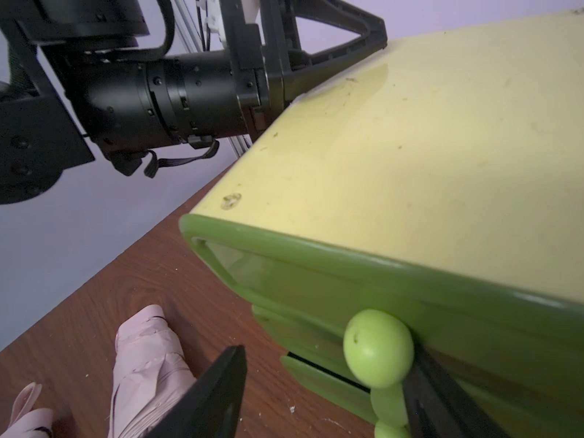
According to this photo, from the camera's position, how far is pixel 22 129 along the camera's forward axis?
139 millimetres

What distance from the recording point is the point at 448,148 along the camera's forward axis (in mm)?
91

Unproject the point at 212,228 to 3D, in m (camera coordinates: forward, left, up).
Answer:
(0.096, 0.030, -0.003)

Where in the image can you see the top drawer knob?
[377,354]

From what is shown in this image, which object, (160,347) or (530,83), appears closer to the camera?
(530,83)

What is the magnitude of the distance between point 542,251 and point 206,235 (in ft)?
0.340

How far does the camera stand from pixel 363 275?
71 mm

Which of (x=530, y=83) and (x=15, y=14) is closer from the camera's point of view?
(x=530, y=83)

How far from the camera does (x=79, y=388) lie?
33.6 centimetres

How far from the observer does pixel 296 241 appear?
80 mm

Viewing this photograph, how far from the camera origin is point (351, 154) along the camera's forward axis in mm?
103

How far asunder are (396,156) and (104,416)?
16.01 inches

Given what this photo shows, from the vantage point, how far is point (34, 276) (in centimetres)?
47.7

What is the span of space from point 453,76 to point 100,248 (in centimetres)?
64.2

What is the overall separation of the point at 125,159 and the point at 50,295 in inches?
19.55

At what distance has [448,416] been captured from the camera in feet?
0.179

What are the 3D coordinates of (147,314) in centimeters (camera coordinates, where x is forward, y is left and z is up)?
(34.0, 19.1, -11.9)

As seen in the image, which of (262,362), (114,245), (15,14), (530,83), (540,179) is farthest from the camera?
(114,245)
